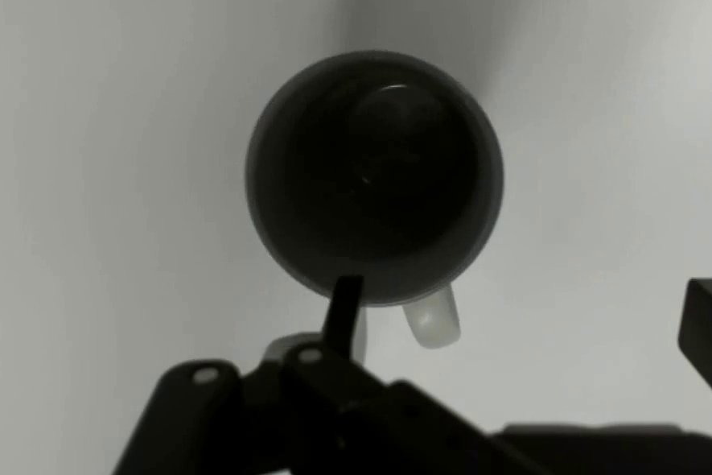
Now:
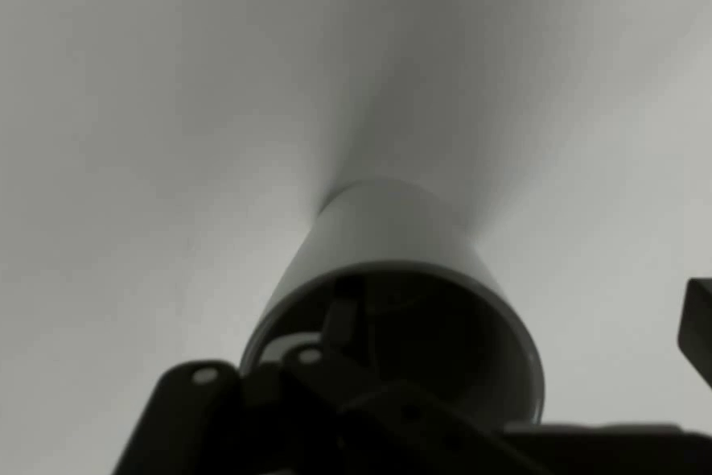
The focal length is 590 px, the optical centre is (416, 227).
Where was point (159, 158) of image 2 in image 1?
[192, 105]
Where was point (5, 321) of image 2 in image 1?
[122, 280]
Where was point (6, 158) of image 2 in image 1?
[84, 142]
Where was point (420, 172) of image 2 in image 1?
[403, 46]
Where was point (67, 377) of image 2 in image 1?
[180, 317]
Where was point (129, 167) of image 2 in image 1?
[172, 121]
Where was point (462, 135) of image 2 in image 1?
out of view
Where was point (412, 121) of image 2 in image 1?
[381, 1]
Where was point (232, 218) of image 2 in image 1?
hidden
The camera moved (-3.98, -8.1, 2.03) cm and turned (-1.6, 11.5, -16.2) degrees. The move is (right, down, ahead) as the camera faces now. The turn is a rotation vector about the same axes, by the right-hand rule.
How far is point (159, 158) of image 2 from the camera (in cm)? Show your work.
Match in image 1: (192, 105)
Lens distortion: small
Corrected for the turn = (192, 105) rotated by (1.6, -11.5, 16.2) degrees = (95, -7)
Disparity in y = -7 - 158 = -165 px
Pixels from centre = -7 - 227 = -234 px
Depth = (focal length * move down - pixels from centre * move ahead) / disparity = (590 * (-8.1) - (-234) * 2.03) / (-165) = (-4779 - (-475.02)) / (-165) = -4303.98 / (-165) = 26.1 cm
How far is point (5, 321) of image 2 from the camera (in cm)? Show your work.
Match in image 1: (122, 280)
Lens distortion: small
Corrected for the turn = (122, 280) rotated by (1.6, -11.5, 16.2) degrees = (-44, 156)
Disparity in y = 156 - 321 = -165 px
Pixels from centre = 156 - 227 = -71 px
Depth = (focal length * move down - pixels from centre * move ahead) / disparity = (590 * (-8.1) - (-71) * 2.03) / (-165) = (-4779 - (-144.13)) / (-165) = -4634.87 / (-165) = 28.1 cm
